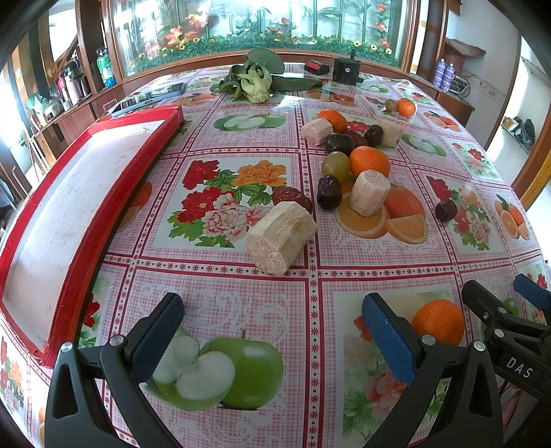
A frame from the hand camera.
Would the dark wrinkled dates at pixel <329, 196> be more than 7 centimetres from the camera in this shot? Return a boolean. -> true
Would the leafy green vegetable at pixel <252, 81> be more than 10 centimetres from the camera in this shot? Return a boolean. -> true
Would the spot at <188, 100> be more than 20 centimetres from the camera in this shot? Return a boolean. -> true
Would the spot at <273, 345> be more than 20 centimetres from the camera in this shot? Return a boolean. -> false
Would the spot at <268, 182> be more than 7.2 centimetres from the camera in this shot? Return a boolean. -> true
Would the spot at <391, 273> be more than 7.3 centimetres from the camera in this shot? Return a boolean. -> true
